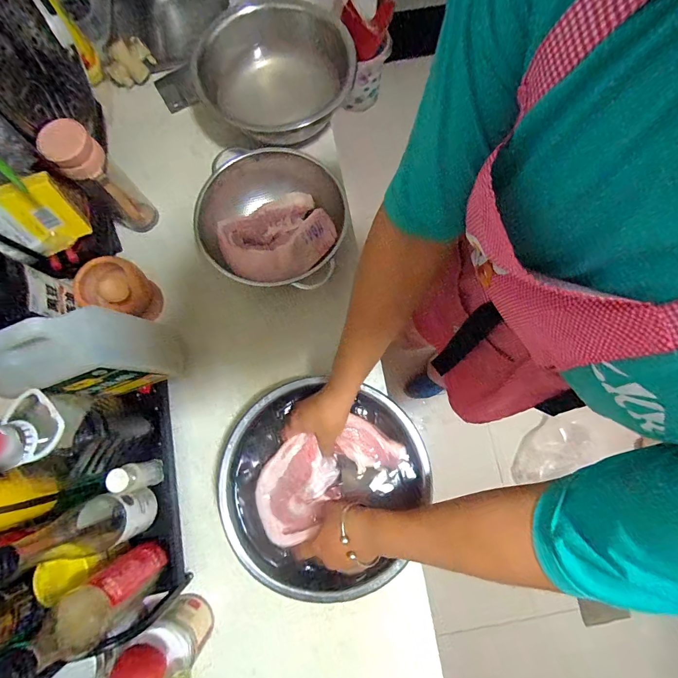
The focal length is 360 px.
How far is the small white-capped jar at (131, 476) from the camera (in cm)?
51.1
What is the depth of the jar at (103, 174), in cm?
56.7
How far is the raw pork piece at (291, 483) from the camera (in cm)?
50.7
